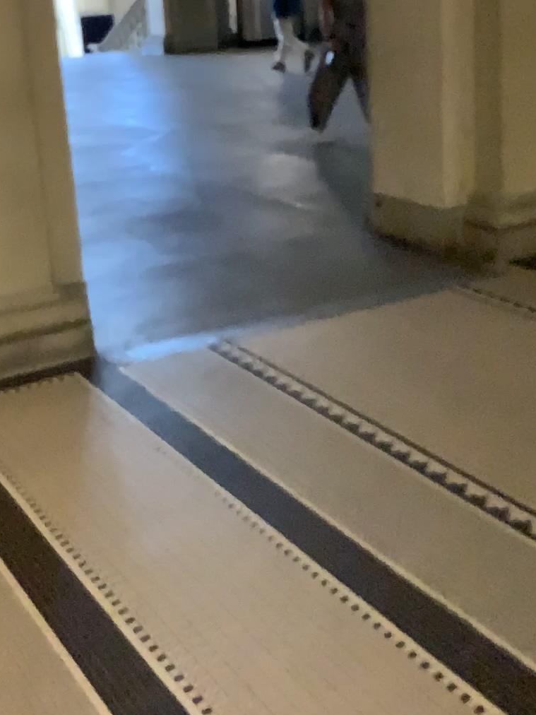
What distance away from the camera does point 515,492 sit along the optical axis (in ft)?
9.61

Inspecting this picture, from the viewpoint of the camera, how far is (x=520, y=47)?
4.87 meters

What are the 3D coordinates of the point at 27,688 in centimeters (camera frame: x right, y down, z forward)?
(-47, 64, 229)

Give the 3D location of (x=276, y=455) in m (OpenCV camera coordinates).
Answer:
(0.02, 0.27, 3.24)

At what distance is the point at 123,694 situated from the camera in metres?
2.26

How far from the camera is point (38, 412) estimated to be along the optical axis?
366 cm

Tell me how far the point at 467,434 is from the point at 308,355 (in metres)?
0.87

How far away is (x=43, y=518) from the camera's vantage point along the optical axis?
2.94m

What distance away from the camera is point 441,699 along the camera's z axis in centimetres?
219

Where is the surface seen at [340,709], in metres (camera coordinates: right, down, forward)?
(0.13, 0.65, 2.18)

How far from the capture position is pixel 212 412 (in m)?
3.58

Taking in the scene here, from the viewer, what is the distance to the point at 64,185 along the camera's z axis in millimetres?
4158

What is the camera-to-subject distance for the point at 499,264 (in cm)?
486
